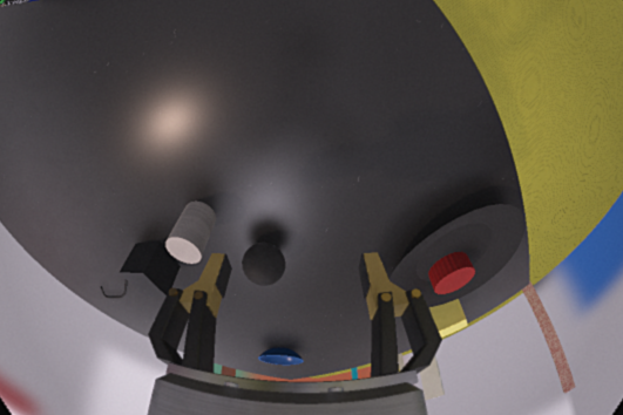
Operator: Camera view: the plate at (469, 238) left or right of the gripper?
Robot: right
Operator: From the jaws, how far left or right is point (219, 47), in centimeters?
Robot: left by 4.5 cm
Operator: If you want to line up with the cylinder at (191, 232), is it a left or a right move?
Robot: left
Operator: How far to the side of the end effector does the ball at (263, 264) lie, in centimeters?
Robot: left by 2.9 cm
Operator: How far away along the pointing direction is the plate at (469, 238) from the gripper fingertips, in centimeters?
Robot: 6.7 cm
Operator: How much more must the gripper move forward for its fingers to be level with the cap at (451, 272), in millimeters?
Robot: 45 mm
